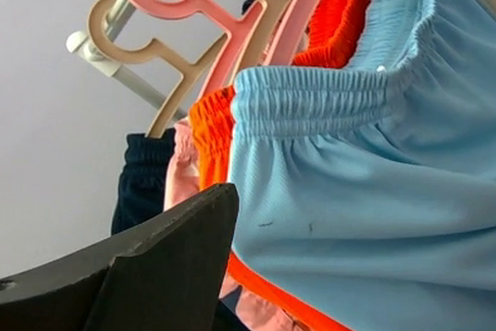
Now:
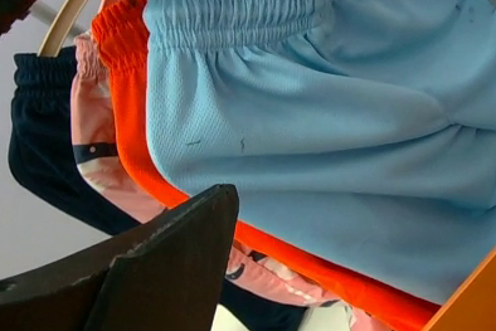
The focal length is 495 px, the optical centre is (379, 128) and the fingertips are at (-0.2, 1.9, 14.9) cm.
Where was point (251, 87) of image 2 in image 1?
[322, 173]
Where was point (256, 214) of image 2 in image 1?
[321, 298]
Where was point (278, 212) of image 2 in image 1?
[344, 297]
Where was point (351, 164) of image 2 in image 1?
[418, 252]
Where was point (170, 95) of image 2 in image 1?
[248, 178]
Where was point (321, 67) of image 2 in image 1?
[391, 155]
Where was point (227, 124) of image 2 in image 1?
[297, 208]
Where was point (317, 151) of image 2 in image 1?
[384, 238]
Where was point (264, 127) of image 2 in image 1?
[333, 212]
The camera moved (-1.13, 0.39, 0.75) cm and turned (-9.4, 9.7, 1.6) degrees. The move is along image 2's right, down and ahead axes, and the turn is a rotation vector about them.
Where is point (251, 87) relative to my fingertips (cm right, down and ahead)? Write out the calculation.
Match in image 1: (322, 173)
Lens distortion: small
With the camera's turn undone = (322, 173) rotated by (9.4, -9.7, -1.6) degrees = (235, 94)
Disparity in x = 235 − 251 = -16 px
Pixels from centre = 235 − 379 = -144 px
Depth = (focal length × move right − pixels from centre × move ahead) / disparity = (495 × (-1.13) − (-144) × 0.75) / (-16) = (-559.35 − (-108)) / (-16) = -451.35 / (-16) = 28.2 cm
Right of the camera = (x − centre x) × depth / focal length = (251 − 379) × 28.2 / 495 = -7.3 cm
Down from the camera = (y − centre y) × depth / focal length = (87 − 128) × 28.2 / 495 = -2.3 cm
From the fingertips = (right, down, depth) − fingertips = (-7.3, -2.3, 28.2) − (-0.2, 1.9, 14.9) = (-7.1, -4.2, 13.3) cm
Between the fingers? no
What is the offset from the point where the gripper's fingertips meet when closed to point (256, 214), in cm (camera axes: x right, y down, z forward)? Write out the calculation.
Match in image 1: (321, 298)
Lens distortion: small
With the camera's turn undone = (321, 298) rotated by (9.4, -9.7, -1.6) degrees = (241, 218)
Disparity in x = 241 − 256 = -15 px
Pixels from centre = 241 − 379 = -138 px
Depth = (focal length × move right − pixels from centre × move ahead) / disparity = (495 × (-1.13) − (-138) × 0.75) / (-15) = (-559.35 − (-103.5)) / (-15) = -455.85 / (-15) = 30.4 cm
Right of the camera = (x − centre x) × depth / focal length = (256 − 379) × 30.4 / 495 = -7.6 cm
Down from the camera = (y − centre y) × depth / focal length = (214 − 128) × 30.4 / 495 = 5.3 cm
From the fingertips = (right, down, depth) − fingertips = (-7.6, 5.3, 30.4) − (-0.2, 1.9, 14.9) = (-7.4, 3.4, 15.5) cm
Between the fingers? no
